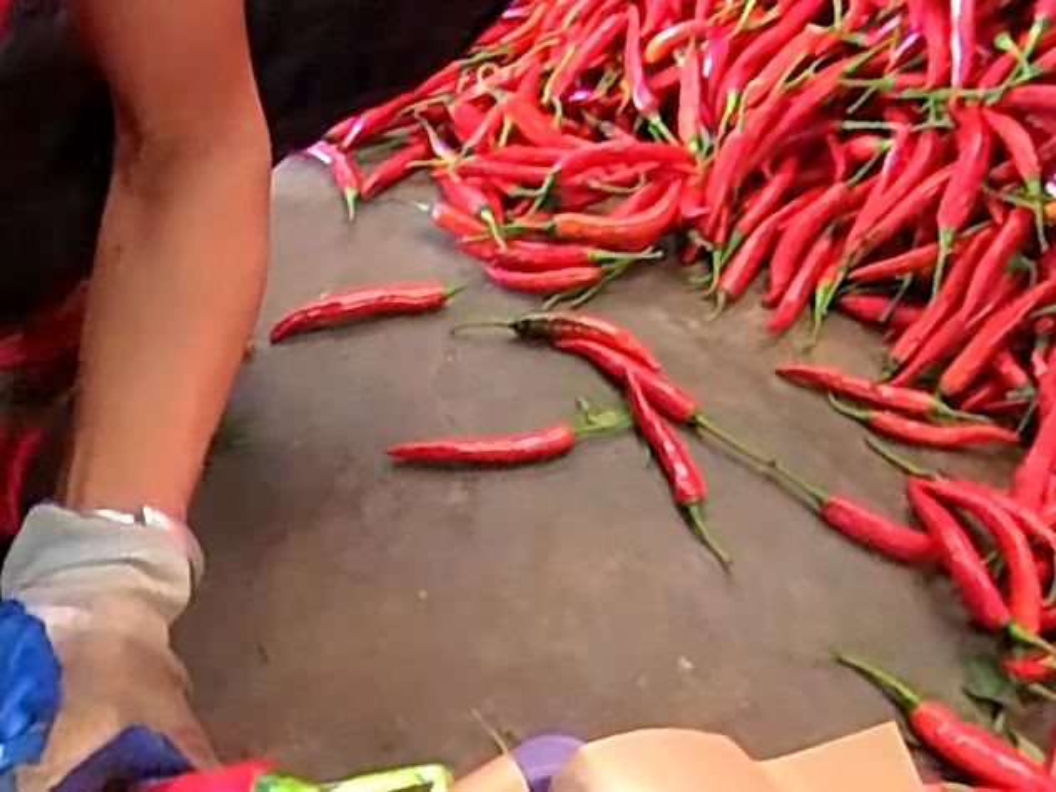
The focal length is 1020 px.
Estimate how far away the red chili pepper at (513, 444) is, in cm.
64.2
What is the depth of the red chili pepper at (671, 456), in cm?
63.5
